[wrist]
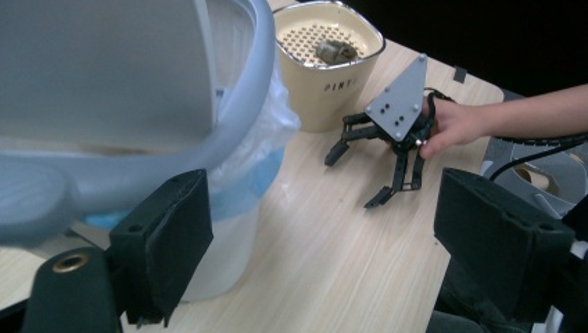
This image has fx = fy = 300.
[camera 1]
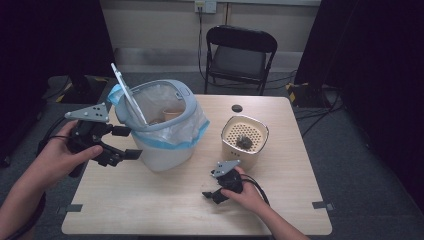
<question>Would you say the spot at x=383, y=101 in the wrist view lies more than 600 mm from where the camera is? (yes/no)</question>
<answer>no</answer>
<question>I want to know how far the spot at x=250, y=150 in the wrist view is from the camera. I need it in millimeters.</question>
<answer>Maybe 149 mm.</answer>
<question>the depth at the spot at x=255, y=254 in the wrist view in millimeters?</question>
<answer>The spot at x=255, y=254 in the wrist view sits about 351 mm away.</answer>
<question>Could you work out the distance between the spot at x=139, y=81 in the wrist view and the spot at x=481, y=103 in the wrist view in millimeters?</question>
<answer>Somewhere around 595 mm.</answer>
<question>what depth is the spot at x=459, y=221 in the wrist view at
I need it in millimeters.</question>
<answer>85 mm or so.</answer>
